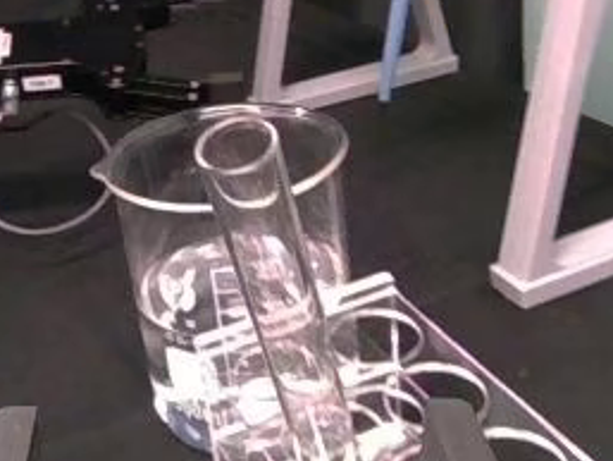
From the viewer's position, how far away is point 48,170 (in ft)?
2.078

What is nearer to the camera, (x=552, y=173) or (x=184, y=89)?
(x=552, y=173)

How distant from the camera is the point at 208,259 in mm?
328

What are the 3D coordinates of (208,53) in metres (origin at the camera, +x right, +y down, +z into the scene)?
(-0.087, -0.158, 0.829)

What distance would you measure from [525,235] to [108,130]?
341 millimetres

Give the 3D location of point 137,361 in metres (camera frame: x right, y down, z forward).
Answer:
(-0.081, 0.062, 0.449)

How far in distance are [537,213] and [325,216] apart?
143 mm

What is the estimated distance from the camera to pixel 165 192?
38.3 cm

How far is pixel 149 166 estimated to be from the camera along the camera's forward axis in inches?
14.93

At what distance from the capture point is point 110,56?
0.503m

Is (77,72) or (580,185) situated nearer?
(77,72)

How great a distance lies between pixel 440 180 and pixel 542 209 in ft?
0.482

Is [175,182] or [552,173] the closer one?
[175,182]

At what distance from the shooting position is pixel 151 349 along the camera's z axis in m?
0.382

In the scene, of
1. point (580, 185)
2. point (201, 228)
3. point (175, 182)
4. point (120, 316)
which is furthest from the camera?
point (580, 185)

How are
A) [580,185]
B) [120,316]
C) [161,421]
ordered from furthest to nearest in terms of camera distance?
1. [580,185]
2. [120,316]
3. [161,421]

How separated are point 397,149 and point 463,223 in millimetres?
104

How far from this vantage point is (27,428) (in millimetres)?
153

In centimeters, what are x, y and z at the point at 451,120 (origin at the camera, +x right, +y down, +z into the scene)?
(9.8, -7.6, 66.3)

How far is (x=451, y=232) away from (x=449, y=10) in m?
0.579

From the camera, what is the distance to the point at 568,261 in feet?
1.556

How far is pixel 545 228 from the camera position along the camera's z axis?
0.455m

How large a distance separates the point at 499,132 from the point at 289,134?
286 mm
